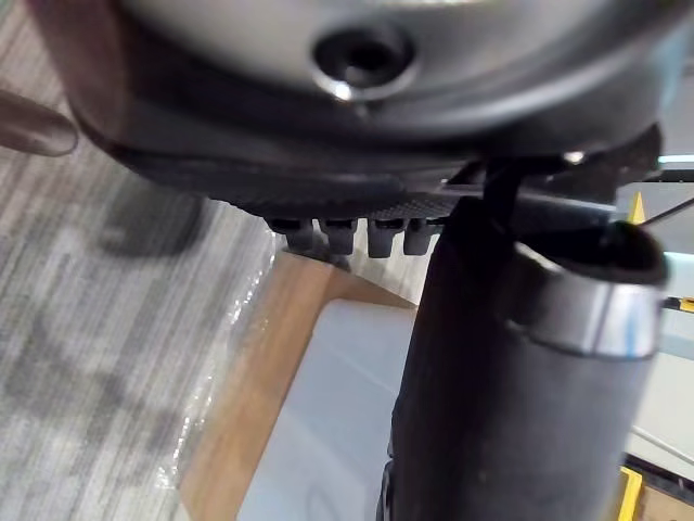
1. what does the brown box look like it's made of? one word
Cardboard
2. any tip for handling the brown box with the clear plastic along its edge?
Grip it by the firm brown sides and keep the fingers from snagging on the loose clear plastic.
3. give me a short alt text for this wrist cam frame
Dark robot hardware seen up close above a streaky grey floor and an open brown box.
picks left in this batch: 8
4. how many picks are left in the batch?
8 picks
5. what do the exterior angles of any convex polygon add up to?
They always add up to 360 degrees, taking one at each vertex.
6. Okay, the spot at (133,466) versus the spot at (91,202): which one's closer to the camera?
spot at (91,202)
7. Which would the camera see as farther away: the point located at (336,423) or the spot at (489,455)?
point located at (336,423)
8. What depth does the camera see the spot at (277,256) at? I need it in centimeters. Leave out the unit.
74.8
